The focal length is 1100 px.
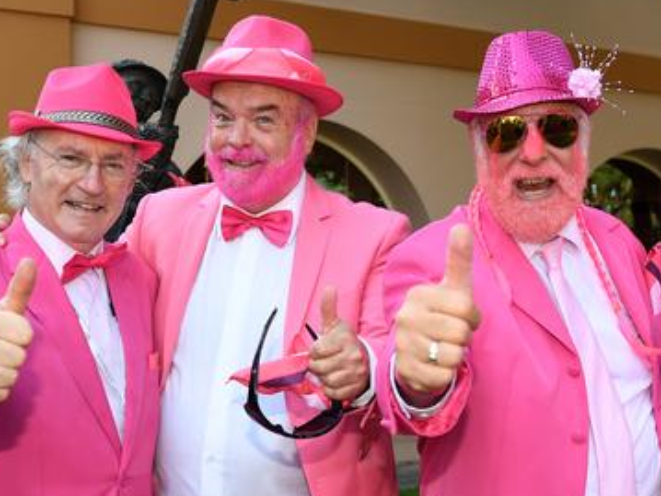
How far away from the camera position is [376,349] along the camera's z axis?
2.40 meters

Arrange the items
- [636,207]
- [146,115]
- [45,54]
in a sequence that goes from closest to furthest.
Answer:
[146,115], [45,54], [636,207]

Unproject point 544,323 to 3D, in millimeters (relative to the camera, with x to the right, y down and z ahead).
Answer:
(449, 159, 2281)

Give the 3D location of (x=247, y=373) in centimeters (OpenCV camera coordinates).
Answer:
(-18, 27, 235)

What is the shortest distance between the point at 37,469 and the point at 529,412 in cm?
103

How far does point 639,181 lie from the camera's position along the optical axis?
32.7 feet

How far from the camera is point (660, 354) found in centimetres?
236

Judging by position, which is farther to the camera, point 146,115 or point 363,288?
point 146,115

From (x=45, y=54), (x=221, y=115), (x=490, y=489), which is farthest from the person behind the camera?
(x=45, y=54)

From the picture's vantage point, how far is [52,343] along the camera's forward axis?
237cm

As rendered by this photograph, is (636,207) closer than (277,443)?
No

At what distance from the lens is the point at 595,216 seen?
261 cm

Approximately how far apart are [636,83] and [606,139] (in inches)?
21.6

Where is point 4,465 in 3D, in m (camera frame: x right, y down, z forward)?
(-0.68, 0.45, 2.32)

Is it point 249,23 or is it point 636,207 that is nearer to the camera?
point 249,23

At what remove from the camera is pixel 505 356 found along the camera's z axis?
2.27 m

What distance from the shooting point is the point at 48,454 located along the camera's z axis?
7.66 feet

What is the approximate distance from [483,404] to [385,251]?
0.57 meters

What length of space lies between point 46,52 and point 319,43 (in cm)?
175

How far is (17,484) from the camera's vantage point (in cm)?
232

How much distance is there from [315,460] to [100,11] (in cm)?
444

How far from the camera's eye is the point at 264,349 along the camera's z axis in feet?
8.62

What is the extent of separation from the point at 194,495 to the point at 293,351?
0.44 metres
